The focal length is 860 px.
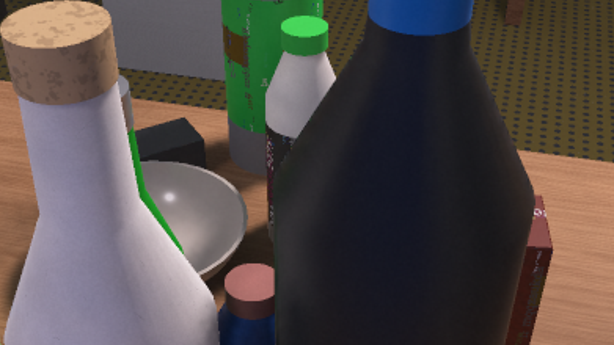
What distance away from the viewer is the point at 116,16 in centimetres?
265.2

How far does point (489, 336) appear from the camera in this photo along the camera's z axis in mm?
291

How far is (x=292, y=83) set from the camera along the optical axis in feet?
1.83

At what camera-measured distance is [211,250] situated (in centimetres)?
61.4

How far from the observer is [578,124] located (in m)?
2.49
